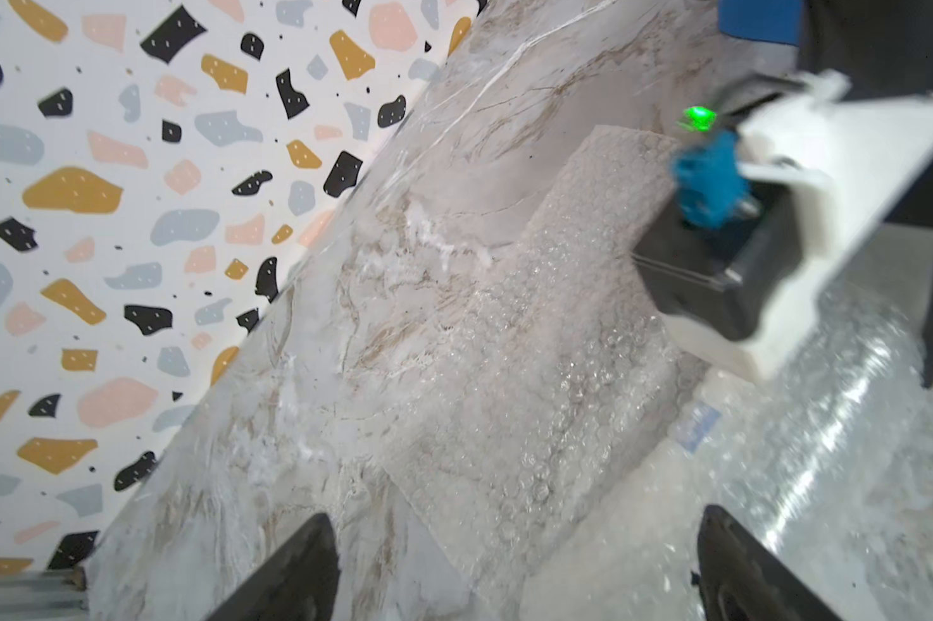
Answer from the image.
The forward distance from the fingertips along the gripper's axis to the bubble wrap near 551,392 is 16 cm.
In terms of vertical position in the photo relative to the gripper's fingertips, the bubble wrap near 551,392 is further up.
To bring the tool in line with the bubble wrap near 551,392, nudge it right.
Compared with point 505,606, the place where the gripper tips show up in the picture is higher.
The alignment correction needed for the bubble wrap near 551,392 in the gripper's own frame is 3 cm right and 9 cm down.
